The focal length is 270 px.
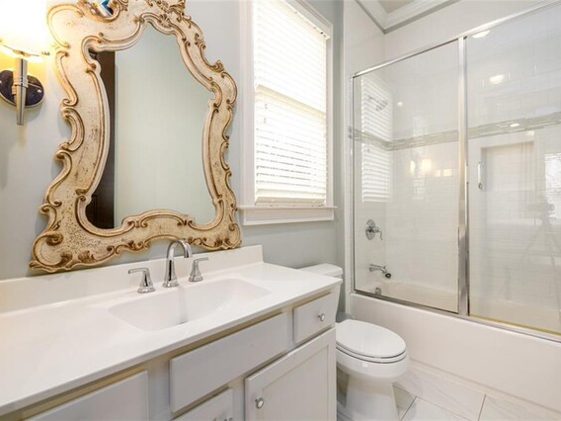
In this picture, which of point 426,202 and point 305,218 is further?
point 426,202

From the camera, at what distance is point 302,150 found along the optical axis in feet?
5.72

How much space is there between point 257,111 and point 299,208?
632 millimetres

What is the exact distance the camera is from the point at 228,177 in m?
1.35

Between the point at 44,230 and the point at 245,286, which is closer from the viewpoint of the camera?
the point at 44,230

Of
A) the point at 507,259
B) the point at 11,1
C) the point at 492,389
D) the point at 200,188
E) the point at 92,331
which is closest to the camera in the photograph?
the point at 92,331

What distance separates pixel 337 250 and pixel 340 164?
0.68 m

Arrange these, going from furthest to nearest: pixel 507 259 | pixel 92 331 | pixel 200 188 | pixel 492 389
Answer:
1. pixel 507 259
2. pixel 492 389
3. pixel 200 188
4. pixel 92 331

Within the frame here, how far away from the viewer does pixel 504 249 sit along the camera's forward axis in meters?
2.06

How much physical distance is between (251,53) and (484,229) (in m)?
2.19

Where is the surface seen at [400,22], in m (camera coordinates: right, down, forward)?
(1.17, -1.84, 2.57)

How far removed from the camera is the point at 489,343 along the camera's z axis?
5.13ft

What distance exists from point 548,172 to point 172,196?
2510mm

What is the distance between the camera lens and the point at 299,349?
3.14ft

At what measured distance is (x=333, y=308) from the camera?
1131 mm

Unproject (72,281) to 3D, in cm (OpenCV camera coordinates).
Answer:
(-68, 23, 88)

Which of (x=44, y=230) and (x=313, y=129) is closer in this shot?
(x=44, y=230)

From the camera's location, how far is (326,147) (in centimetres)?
193

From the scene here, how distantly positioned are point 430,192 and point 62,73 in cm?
250

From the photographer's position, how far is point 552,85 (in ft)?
6.07

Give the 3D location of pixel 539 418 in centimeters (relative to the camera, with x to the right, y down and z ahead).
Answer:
(137, 110, 138)

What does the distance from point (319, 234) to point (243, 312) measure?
1.22 m

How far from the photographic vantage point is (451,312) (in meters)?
1.73
